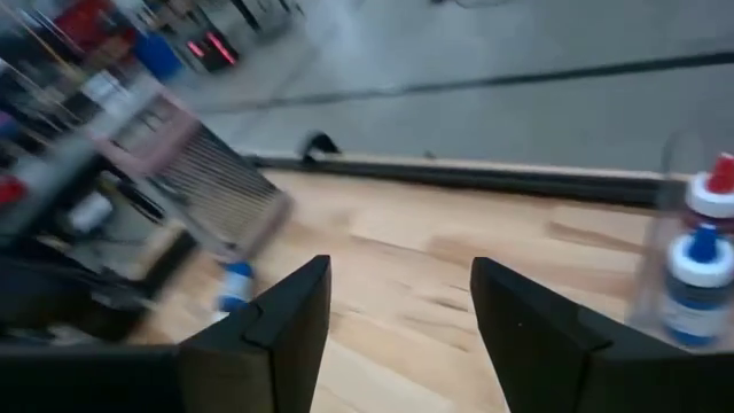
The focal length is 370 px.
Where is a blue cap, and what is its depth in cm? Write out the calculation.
Pixel: (702, 251)
Opposite edges: (701, 263), (704, 224)
Apparent size = sqrt((704 - 701)^2 + (263 - 224)^2) = 39 px
True size: about 2.2 cm
Depth = focal length * true size / apparent size = 370 * 2.2 / 39 = 20.9 cm
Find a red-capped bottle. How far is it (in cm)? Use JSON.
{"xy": [709, 194], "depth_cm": 23.0}
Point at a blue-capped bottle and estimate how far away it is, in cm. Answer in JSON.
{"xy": [700, 275], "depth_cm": 20.8}
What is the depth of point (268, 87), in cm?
353.0
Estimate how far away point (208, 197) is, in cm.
52.4
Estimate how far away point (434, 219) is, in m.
0.453
